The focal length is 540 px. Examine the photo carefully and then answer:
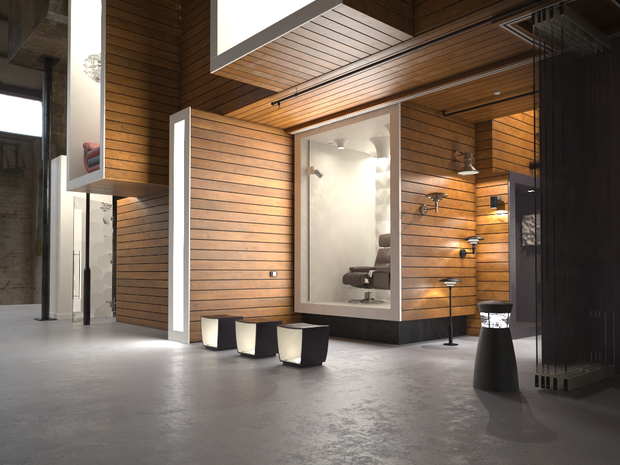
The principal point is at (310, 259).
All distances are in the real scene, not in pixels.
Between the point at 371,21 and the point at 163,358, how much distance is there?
3921 mm

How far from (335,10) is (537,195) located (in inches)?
87.3

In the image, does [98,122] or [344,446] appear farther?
[98,122]

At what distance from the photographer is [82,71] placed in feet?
28.5

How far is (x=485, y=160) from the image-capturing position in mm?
7629

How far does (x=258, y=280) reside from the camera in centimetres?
767

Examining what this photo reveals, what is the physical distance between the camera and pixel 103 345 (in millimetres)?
6766

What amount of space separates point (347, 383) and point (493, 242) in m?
4.02

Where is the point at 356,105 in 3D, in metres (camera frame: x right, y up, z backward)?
(0.60, 1.97, -6.89)

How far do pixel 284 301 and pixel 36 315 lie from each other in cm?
639

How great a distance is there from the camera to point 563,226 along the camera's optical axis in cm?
408

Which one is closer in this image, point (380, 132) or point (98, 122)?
point (380, 132)

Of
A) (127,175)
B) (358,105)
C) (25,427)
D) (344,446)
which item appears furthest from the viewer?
(127,175)

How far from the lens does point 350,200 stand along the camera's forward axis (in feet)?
28.5

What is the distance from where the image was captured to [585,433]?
10.1 ft

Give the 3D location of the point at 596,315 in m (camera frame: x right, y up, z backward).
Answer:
(2.37, -0.47, -4.44)

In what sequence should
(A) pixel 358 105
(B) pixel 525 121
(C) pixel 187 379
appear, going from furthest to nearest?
(B) pixel 525 121
(A) pixel 358 105
(C) pixel 187 379

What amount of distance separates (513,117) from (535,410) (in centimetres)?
559

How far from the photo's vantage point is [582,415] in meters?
3.47

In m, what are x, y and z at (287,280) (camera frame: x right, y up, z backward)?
(-0.34, -0.32, -8.03)

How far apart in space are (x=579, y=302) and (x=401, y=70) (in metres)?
3.00

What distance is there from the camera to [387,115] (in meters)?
6.85

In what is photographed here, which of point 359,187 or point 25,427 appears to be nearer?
point 25,427
